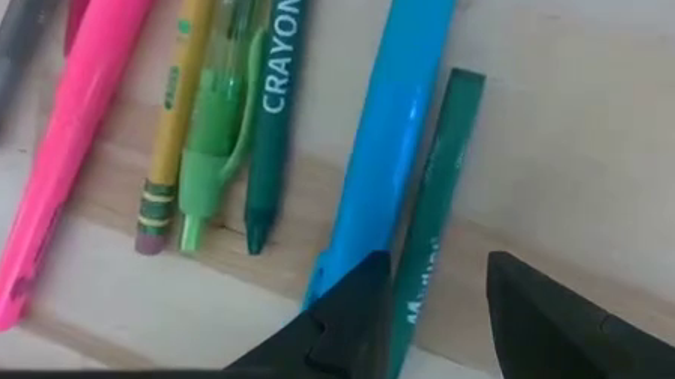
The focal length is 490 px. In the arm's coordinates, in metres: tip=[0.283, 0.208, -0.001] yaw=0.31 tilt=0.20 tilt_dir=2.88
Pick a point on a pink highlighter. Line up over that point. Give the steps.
Pink highlighter: pixel (102, 17)
Where the gripper would land: (442, 255)
Gap right in the picture ~ -0.081 m
Gap up in the picture ~ 0.055 m
Picture right, in the arm's axes = (cos(yaw), sin(yaw)) = (cos(0.31), sin(0.31)) = (0.952, 0.305)
Picture up, in the arm's axes = (-sin(yaw), cos(yaw)) = (-0.305, 0.952)
Move = gap right * picture right + gap up * picture up = -0.081 * (0.952, 0.305) + 0.055 * (-0.305, 0.952) = (-0.094, 0.028) m
New position = tip + move = (0.283, 0.208) + (-0.094, 0.028) = (0.189, 0.236) m
Length of the move = sqrt((-0.094)**2 + 0.028**2) = 0.098 m
Lined up before moving (within 0.02 m)? 0.098 >= 0.02, so no
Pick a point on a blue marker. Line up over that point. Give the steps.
Blue marker: pixel (387, 115)
Where the gripper would land: (442, 255)
Gap right in the picture ~ -0.013 m
Gap up in the picture ~ 0.034 m
Picture right, in the arm's axes = (cos(yaw), sin(yaw)) = (cos(0.31), sin(0.31)) = (0.952, 0.305)
Picture up, in the arm's axes = (-sin(yaw), cos(yaw)) = (-0.305, 0.952)
Move = gap right * picture right + gap up * picture up = -0.013 * (0.952, 0.305) + 0.034 * (-0.305, 0.952) = (-0.023, 0.028) m
New position = tip + move = (0.283, 0.208) + (-0.023, 0.028) = (0.260, 0.236) m
Length of the move = sqrt((-0.023)**2 + 0.028**2) = 0.036 m
Lined up before moving (within 0.02 m)? 0.036 >= 0.02, so no
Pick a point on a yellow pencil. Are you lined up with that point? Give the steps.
Yellow pencil: pixel (157, 208)
Where the gripper would land: (442, 255)
Gap right in the picture ~ -0.074 m
Gap up in the picture ~ 0.008 m
Picture right, in the arm's axes = (cos(yaw), sin(yaw)) = (cos(0.31), sin(0.31)) = (0.952, 0.305)
Picture up, in the arm's axes = (-sin(yaw), cos(yaw)) = (-0.305, 0.952)
Move = gap right * picture right + gap up * picture up = -0.074 * (0.952, 0.305) + 0.008 * (-0.305, 0.952) = (-0.073, -0.015) m
New position = tip + move = (0.283, 0.208) + (-0.073, -0.015) = (0.210, 0.193) m
Length of the move = sqrt((-0.073)**2 + (-0.015)**2) = 0.075 m
Lined up (within 0.02 m)? 0.075 >= 0.02, so no
